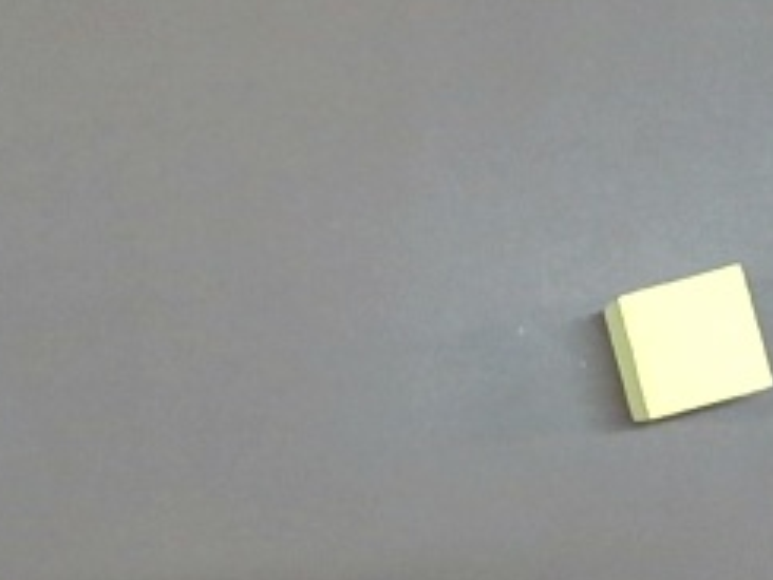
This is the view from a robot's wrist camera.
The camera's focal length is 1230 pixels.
Question: Is the yellow cube at (685, 337) narrow enough to go between the gripper's fingers at their full opening of 8 cm?
Answer: Yep.

Question: Which way should someone move the yellow cube at (685, 337) so it appears centred left-to-right in the photo, with the camera unchanged?
Answer: Left.

